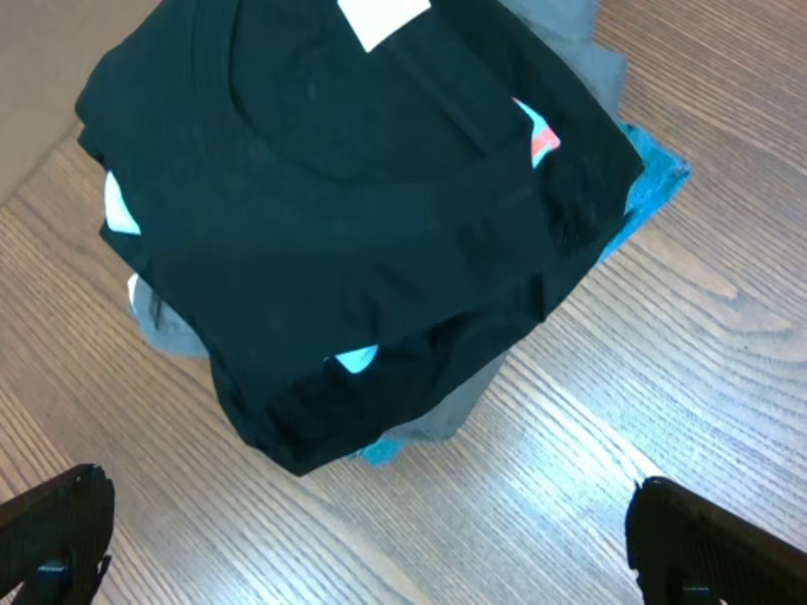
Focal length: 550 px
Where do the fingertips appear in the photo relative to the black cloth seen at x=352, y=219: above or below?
Below
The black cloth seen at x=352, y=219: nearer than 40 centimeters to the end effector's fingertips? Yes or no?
Yes
